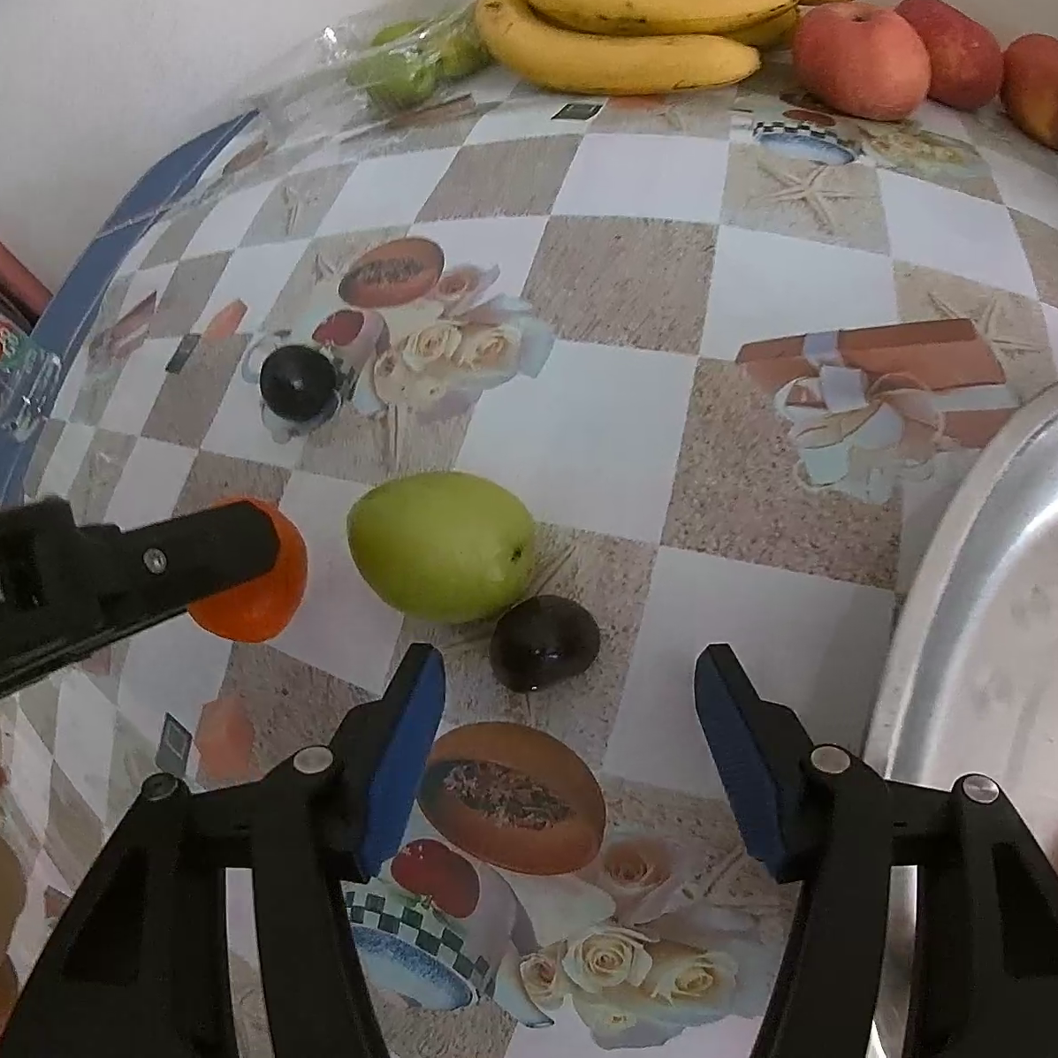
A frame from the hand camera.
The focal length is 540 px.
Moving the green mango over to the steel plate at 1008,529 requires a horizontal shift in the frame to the right.
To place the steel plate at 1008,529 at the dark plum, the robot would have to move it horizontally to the left in the image.
